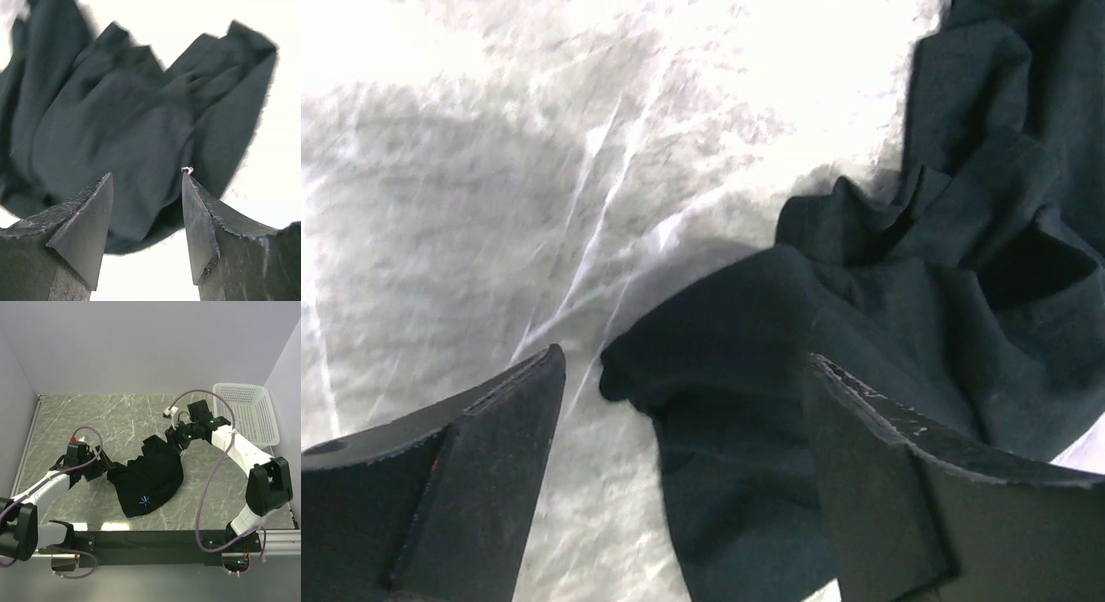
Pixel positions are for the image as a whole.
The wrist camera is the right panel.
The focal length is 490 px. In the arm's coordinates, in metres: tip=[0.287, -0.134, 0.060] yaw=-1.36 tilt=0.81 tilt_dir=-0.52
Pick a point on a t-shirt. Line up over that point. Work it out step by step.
T-shirt: pixel (741, 414)
Spot straight below the gripper: (611, 316)
Gap right in the picture: about 0.026 m
Gap up in the picture: about -0.029 m
Picture right, in the arm's axes = (cos(yaw), sin(yaw)) = (cos(-1.36), sin(-1.36)) = (0.209, -0.978)
Picture up, in the arm's axes = (-sin(yaw), cos(yaw)) = (0.978, 0.209)
Move = gap right * picture right + gap up * picture up = 0.026 * (0.209, -0.978) + (-0.029) * (0.978, 0.209) = (-0.023, -0.031) m
Target = tip + move = (0.287, -0.134) + (-0.023, -0.031) = (0.264, -0.165) m
Length of the move = sqrt((-0.023)^2 + (-0.031)^2) = 0.039 m
Lined up to begin with (within 0.02 m)? 0.039 >= 0.02, so no
